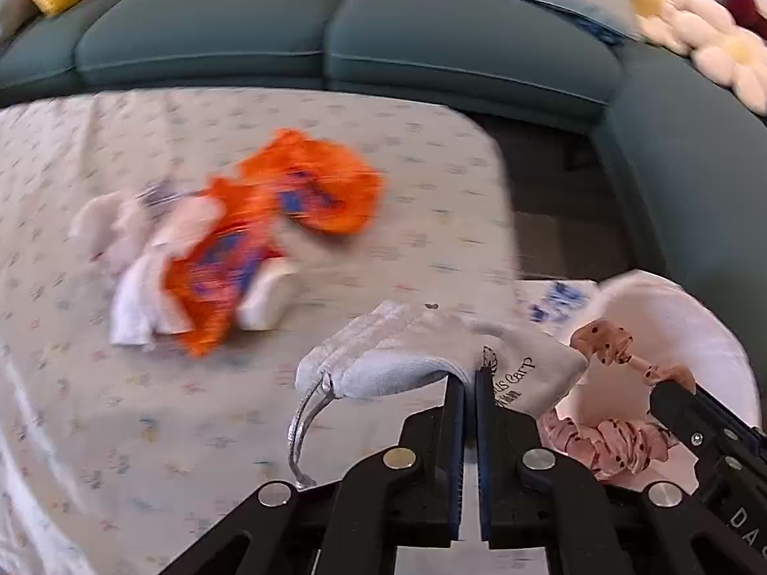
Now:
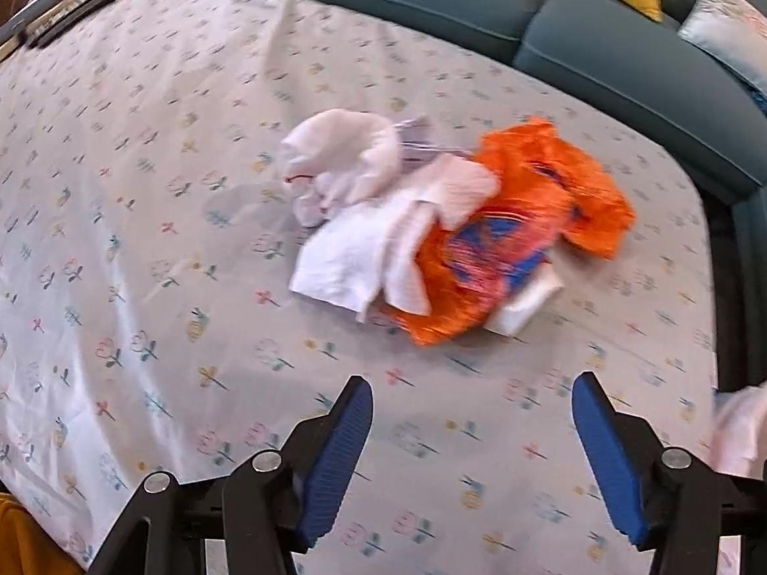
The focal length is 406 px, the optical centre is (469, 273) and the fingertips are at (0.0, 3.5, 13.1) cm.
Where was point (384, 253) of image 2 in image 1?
[142, 294]
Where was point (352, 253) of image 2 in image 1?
[132, 301]
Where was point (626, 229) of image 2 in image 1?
[377, 198]
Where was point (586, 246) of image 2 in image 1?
[332, 228]
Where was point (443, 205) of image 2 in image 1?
[174, 242]
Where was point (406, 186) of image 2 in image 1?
[155, 236]
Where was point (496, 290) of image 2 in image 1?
[227, 295]
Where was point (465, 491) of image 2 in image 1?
[260, 470]
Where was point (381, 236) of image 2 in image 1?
[139, 282]
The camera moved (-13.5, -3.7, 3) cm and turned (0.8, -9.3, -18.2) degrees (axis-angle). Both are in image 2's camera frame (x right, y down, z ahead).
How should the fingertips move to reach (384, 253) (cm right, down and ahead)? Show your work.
Same point in image 1: (142, 294)
Lens distortion: too large to triangulate
Estimated depth ≈ 21.6 cm
Right of the camera = (x - centre x) × depth / focal length = (384 - 469) × 21.6 / 406 = -4.5 cm
Down from the camera = (y - centre y) × depth / focal length = (253 - 273) × 21.6 / 406 = -1.1 cm
From the fingertips = (right, down, depth) - fingertips = (-4.5, -1.1, 21.6) - (0.0, 3.5, 13.1) = (-4.5, -4.6, 8.5) cm
Between the fingers? no
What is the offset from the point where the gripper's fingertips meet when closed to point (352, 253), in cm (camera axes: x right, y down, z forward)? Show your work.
Same point in image 1: (132, 301)
Lens distortion: too large to triangulate
Estimated depth ≈ 22.6 cm
Right of the camera ≈ -6.7 cm
Down from the camera ≈ -1.1 cm
From the fingertips = (right, down, depth) - fingertips = (-6.7, -1.1, 22.6) - (0.0, 3.5, 13.1) = (-6.7, -4.6, 9.5) cm
Between the fingers? no
